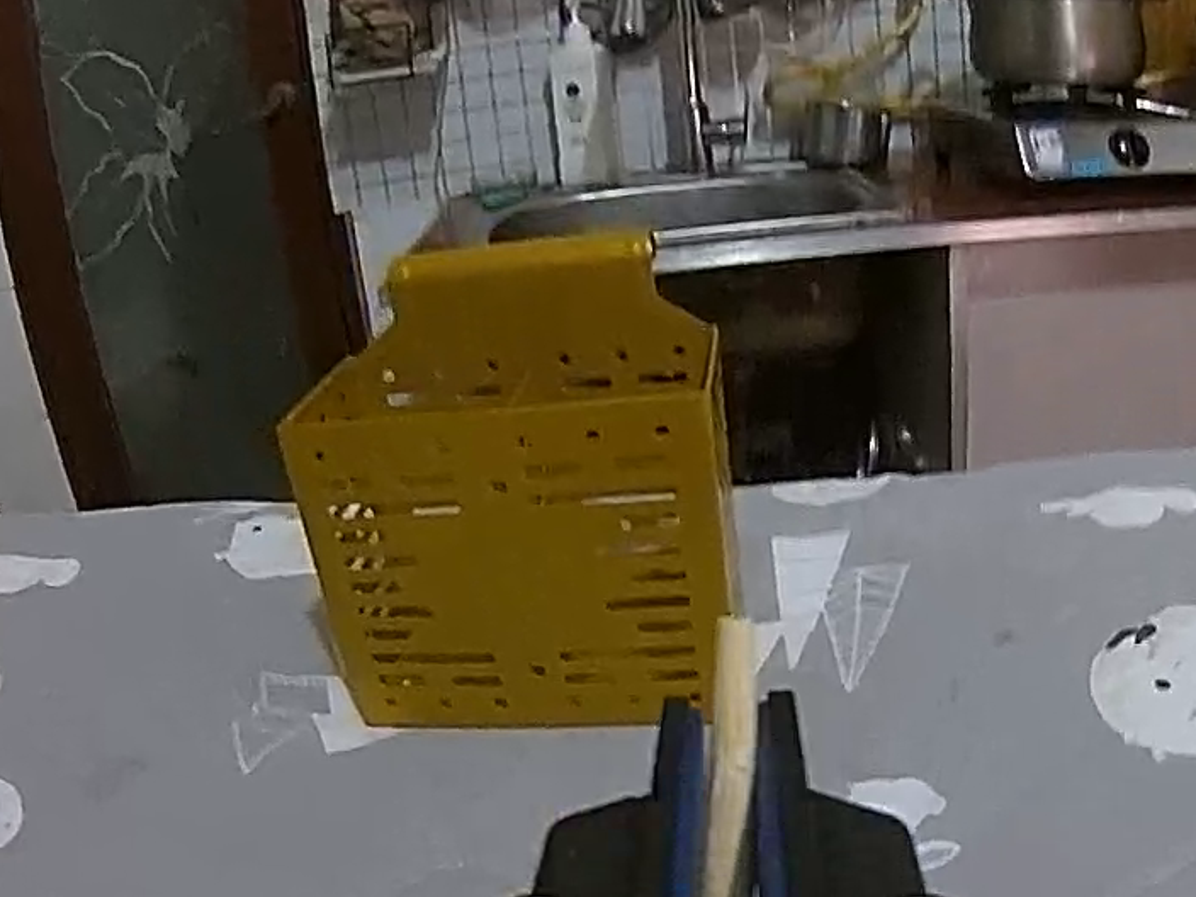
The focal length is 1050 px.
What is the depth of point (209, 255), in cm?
159.1
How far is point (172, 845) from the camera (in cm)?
32.2
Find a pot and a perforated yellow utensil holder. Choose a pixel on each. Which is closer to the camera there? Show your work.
Pot: pixel (1060, 28), depth ≈ 121.1 cm
Perforated yellow utensil holder: pixel (505, 479), depth ≈ 34.4 cm
Depths: 34.4 < 121.1
Answer: perforated yellow utensil holder
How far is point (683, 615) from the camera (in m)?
0.364
